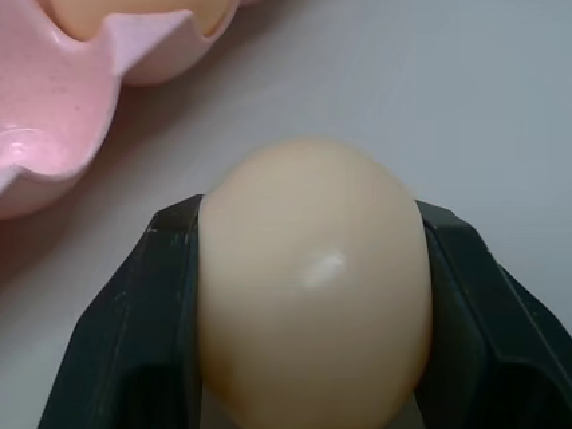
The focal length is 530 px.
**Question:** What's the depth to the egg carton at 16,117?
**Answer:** 10.2 cm

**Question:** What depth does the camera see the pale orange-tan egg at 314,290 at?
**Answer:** 6.8 cm

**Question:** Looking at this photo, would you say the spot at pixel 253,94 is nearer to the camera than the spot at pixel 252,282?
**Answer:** no

